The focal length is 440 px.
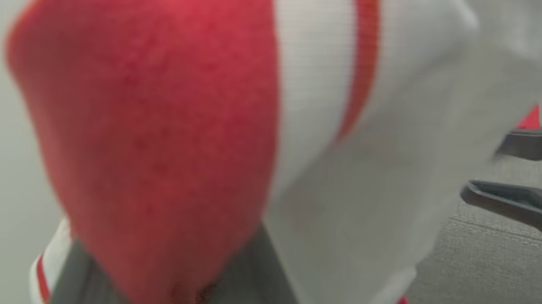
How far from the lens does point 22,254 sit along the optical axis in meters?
0.624

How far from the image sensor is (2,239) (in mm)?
595

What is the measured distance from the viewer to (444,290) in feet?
1.531

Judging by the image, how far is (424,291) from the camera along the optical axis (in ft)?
1.578
